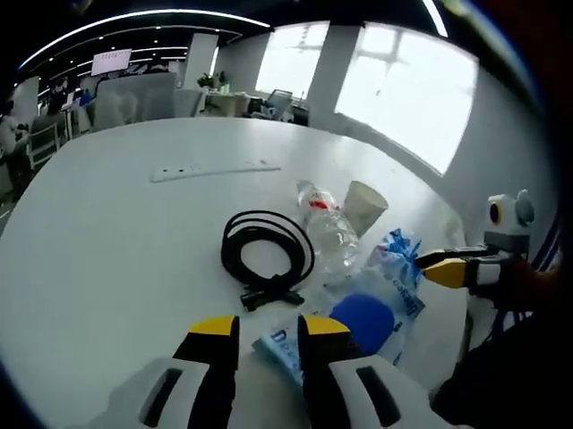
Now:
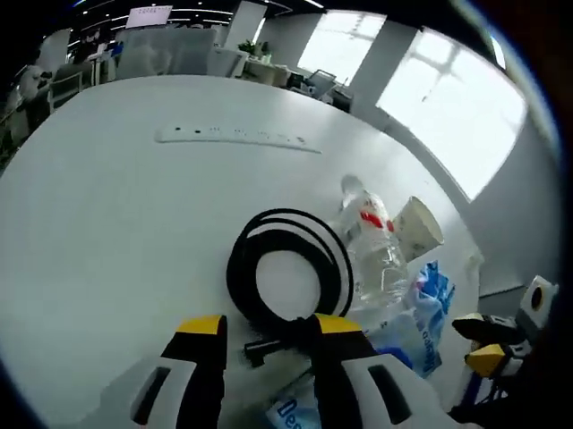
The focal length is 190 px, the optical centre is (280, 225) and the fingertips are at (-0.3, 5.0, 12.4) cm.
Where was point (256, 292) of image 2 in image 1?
[243, 265]
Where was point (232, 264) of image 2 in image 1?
[224, 251]
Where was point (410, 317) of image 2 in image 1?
[376, 271]
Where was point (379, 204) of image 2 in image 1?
[324, 193]
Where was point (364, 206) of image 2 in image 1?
[312, 197]
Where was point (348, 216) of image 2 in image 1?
[303, 209]
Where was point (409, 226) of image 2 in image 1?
[351, 202]
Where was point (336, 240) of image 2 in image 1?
[297, 226]
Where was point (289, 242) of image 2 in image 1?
[262, 234]
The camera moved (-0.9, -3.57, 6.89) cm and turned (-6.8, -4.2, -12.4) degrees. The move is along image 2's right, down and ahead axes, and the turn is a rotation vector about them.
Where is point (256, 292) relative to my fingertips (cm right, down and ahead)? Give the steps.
Match in image 1: (243, 265)
Lens distortion: small
Corrected for the turn = (243, 265) rotated by (6.8, 4.2, 12.4) degrees = (253, 235)
Parallax in y = 235 - 292 = -57 px
Pixels from centre = 235 - 225 = 10 px
Depth = (focal length × move down - pixels from centre × move ahead) / parallax = (190 × (-3.57) - 10 × 6.89) / (-57) = (-678.3 - 68.9) / (-57) = -747.2 / (-57) = 13.1 cm
Right of the camera ≈ -1.8 cm
Down from the camera ≈ 4.9 cm
Offset = (right, down, depth) - fingertips = (-1.8, 4.9, 13.1) - (-0.3, 5.0, 12.4) = (-1.5, -0.1, 0.7) cm
Would closing now pinch that exact spot? maybe
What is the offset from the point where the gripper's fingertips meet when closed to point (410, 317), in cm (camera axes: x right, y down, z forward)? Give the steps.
Match in image 1: (376, 271)
Lens distortion: too large to triangulate
Estimated depth ≈ 15.6 cm
Right of the camera ≈ 14.5 cm
Down from the camera ≈ 10.3 cm
Offset = (right, down, depth) - fingertips = (14.5, 10.3, 15.6) - (-0.3, 5.0, 12.4) = (14.8, 5.3, 3.2) cm
Would closing now pinch that exact spot? no
